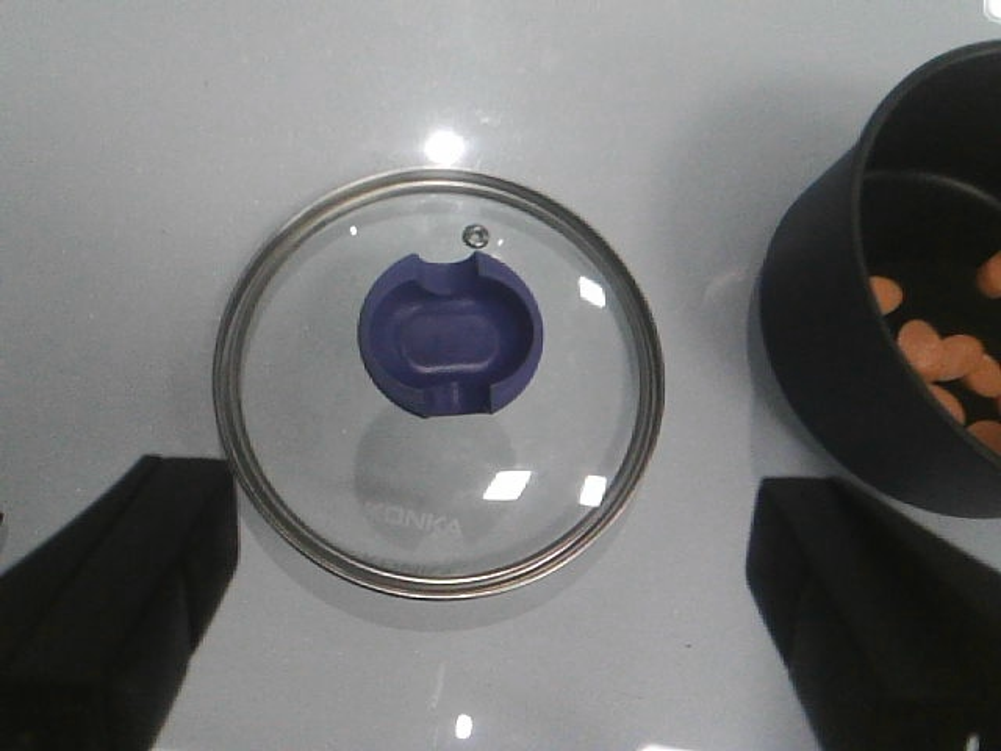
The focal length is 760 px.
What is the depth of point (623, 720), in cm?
27.9
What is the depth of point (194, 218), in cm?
31.5
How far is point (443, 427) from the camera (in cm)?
30.2
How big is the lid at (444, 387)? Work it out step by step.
Physical span ≈ 17.4 cm
Endpoints: (238, 284), (635, 483)
Apparent span = sqrt((635 - 238)^2 + (483 - 284)^2) = 444 px
